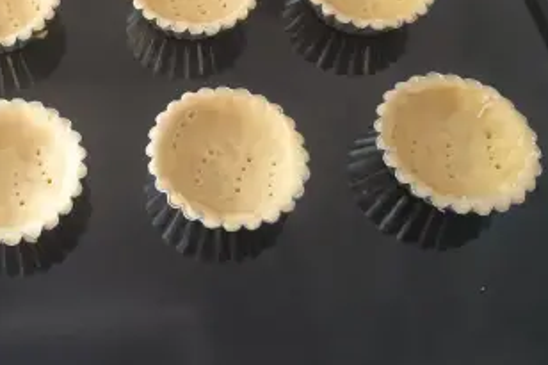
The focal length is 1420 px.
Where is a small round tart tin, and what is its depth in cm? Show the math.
Pixel: (458, 145)
Edges: (379, 105), (534, 186)
Span in the image = sqrt((534 - 379)^2 + (186 - 105)^2) = 175 px
Actual span: about 7.4 cm
Distance = focal length * actual span / span in the image = 1420 * 7.4 / 175 = 60.0 cm
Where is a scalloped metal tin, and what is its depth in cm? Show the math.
Pixel: (427, 189)
Edges: (379, 105), (525, 194)
Span in the image = sqrt((525 - 379)^2 + (194 - 105)^2) = 171 px
Actual span: about 6.9 cm
Distance = focal length * actual span / span in the image = 1420 * 6.9 / 171 = 57.3 cm
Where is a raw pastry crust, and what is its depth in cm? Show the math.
Pixel: (228, 159)
Edges: (152, 130), (303, 186)
Span in the image = sqrt((303 - 152)^2 + (186 - 130)^2) = 161 px
Actual span: about 6.8 cm
Distance = focal length * actual span / span in the image = 1420 * 6.8 / 161 = 60.0 cm
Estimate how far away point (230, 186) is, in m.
0.598
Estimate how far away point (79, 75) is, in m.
0.640
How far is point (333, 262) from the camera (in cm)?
58.3
